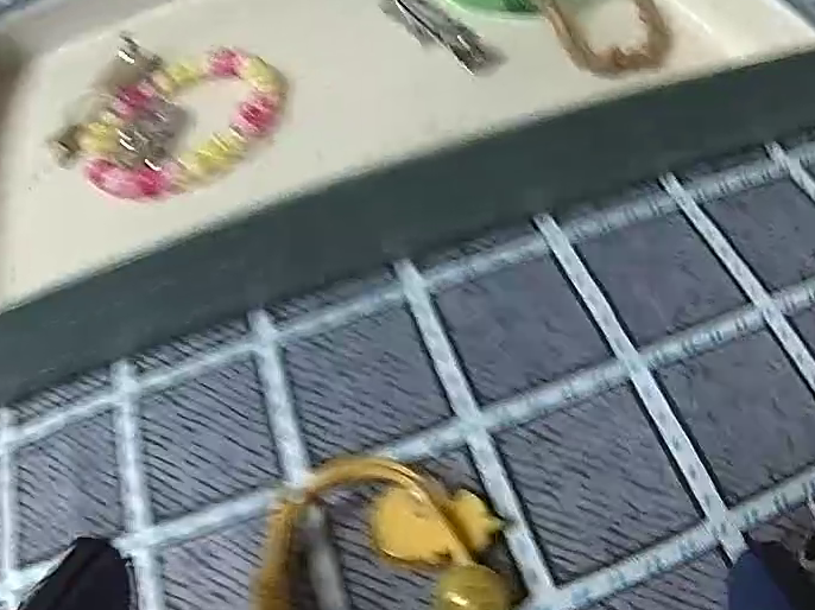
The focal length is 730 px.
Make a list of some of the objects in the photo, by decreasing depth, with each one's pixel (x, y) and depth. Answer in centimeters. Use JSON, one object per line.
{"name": "silver hair clip", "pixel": [152, 137], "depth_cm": 21.8}
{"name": "pink and yellow bracelet", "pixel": [258, 114], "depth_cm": 21.7}

